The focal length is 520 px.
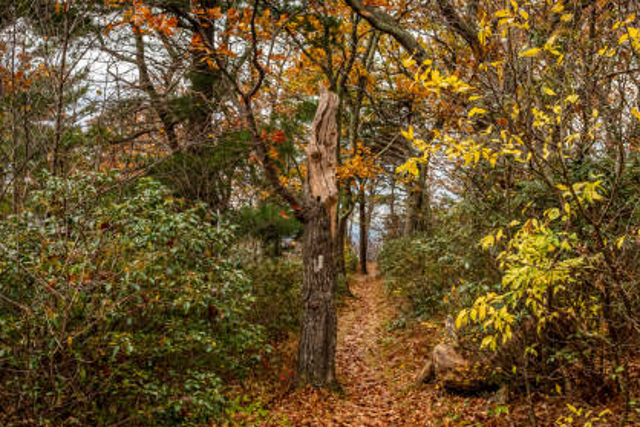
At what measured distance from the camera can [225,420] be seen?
211 inches

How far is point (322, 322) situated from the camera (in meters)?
8.55

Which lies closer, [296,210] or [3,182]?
[3,182]

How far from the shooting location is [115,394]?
416 centimetres

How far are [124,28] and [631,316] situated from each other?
8.74 m

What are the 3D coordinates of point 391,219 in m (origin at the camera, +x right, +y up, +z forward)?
(4.21, -0.40, 30.47)

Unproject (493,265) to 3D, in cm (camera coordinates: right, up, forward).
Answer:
(232, -70, 684)

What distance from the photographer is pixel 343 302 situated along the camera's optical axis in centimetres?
1672

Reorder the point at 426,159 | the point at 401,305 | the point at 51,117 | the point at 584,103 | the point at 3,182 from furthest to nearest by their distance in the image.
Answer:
the point at 401,305 > the point at 51,117 > the point at 3,182 > the point at 584,103 > the point at 426,159

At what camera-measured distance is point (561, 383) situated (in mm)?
6232

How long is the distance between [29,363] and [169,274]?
127 cm

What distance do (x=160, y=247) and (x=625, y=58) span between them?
16.9 feet

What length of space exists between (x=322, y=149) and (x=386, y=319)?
680 cm

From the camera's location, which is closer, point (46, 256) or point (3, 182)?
point (46, 256)

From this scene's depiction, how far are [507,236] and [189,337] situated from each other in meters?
4.12

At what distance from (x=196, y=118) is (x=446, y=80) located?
8.89 m

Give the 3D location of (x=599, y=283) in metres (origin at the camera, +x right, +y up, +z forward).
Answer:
(2.37, -0.60, 4.36)

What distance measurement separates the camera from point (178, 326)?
15.3ft

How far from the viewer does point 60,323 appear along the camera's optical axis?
379 cm

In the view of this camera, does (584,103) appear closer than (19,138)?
Yes

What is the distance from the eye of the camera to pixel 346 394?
28.4 feet

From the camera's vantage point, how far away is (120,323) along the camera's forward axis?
4.42 meters

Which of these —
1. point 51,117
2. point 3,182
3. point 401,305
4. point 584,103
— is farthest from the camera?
point 401,305
